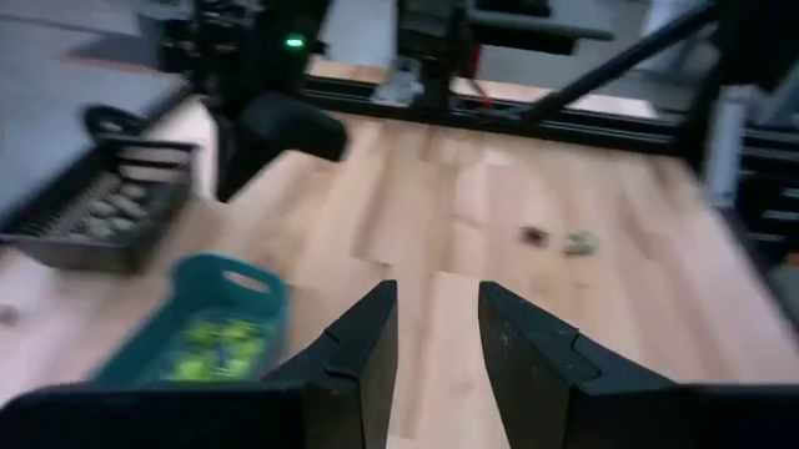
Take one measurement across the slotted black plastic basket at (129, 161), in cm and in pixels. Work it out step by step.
Physical span: about 15.2 cm
Edge pixels: (60, 267), (146, 140)
Span in the image = sqrt((146 - 60)^2 + (267 - 140)^2) = 153 px
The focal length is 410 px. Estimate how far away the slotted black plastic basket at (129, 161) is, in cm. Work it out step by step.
Distance = focal length * physical span / span in the image = 410 * 15.2 / 153 = 40.7 cm
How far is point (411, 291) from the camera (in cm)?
36.6
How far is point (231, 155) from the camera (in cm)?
30.2
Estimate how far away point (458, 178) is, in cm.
49.4
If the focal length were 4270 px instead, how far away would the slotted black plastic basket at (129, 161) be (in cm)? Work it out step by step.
Distance = focal length * physical span / span in the image = 4270 * 15.2 / 153 = 424.2 cm
